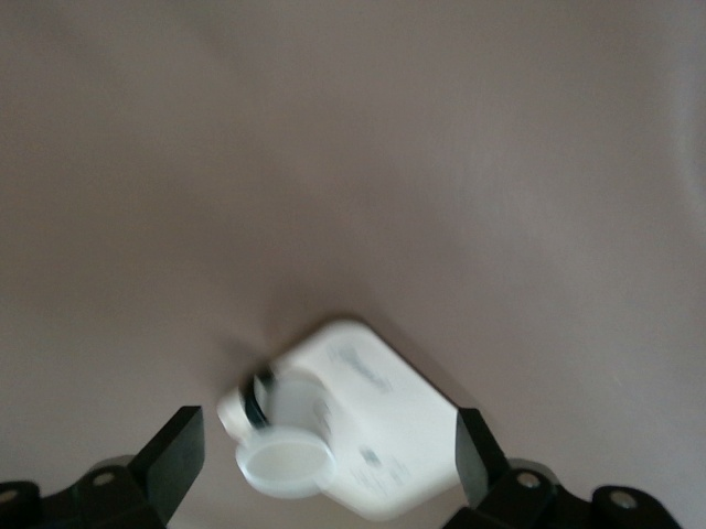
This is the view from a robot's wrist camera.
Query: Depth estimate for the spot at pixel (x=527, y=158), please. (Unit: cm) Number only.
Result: 37.6
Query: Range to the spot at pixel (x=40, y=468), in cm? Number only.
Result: 53.7
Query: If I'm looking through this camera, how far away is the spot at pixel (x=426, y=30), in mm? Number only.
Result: 322
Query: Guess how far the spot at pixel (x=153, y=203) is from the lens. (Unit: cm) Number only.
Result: 37.6
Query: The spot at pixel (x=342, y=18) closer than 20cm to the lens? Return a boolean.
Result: False
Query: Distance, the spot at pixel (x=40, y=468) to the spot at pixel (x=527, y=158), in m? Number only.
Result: 0.673
